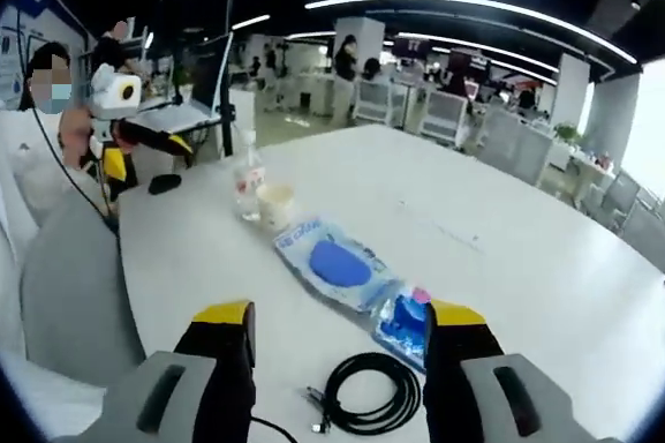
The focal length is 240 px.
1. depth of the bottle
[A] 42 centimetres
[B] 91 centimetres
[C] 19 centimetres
[A] 42 centimetres
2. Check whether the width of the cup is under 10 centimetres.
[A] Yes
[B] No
[A] Yes
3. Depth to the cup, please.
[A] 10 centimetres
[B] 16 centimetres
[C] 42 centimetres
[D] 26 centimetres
[C] 42 centimetres
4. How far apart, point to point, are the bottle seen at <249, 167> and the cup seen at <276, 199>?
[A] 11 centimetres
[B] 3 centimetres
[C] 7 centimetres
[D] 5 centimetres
[C] 7 centimetres
